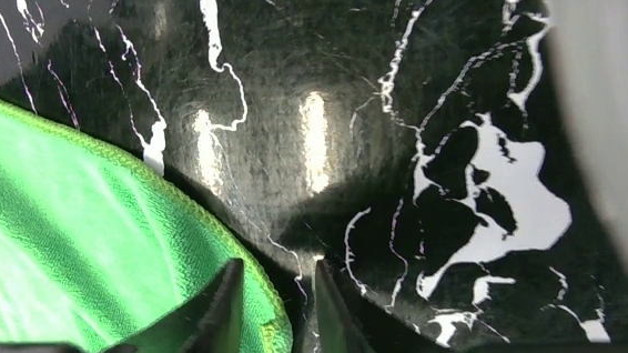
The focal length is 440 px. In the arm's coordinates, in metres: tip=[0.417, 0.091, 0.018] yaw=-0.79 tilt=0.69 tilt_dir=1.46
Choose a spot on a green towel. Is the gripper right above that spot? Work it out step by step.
Green towel: pixel (61, 241)
Where the gripper would land: (290, 254)
Error right in the image ≈ -0.119 m
Error up in the image ≈ -0.016 m, after correcting for the viewing angle (in raw pixels, the point is above the landing spot)
Image right, in the arm's axes = (cos(yaw), sin(yaw)) = (cos(-0.79), sin(-0.79)) = (0.704, -0.710)
Image up, in the arm's axes = (-sin(yaw), cos(yaw)) = (0.710, 0.704)
Move = error right · image right + error up · image up = -0.119 · (0.704, -0.710) + (-0.016) · (0.710, 0.704) = (-0.095, 0.073) m
New position = tip + move = (0.417, 0.091) + (-0.095, 0.073) = (0.322, 0.164) m
Distance to move = √((-0.095)² + 0.073²) = 0.120 m
Lined up (within 0.02 m)? 0.120 ≥ 0.02, so no
